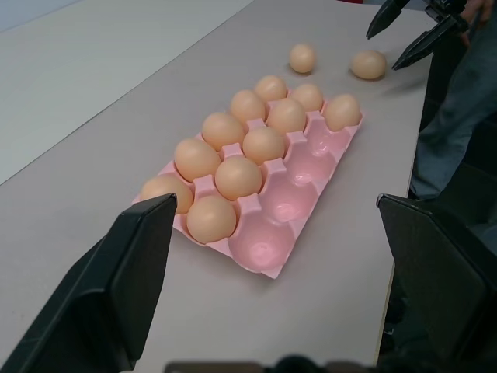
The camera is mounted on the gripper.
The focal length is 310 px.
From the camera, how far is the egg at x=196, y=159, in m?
0.26 meters
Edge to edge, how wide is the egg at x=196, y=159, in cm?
4 centimeters
